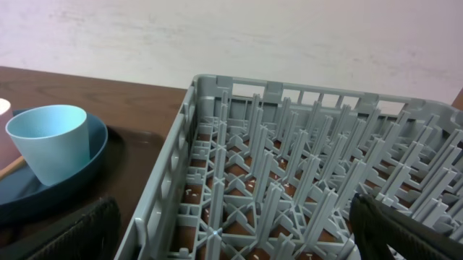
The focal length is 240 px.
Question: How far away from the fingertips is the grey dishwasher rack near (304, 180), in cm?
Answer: 22.3

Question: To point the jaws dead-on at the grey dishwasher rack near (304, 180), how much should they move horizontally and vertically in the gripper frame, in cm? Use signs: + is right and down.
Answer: [9.3, 11.0]

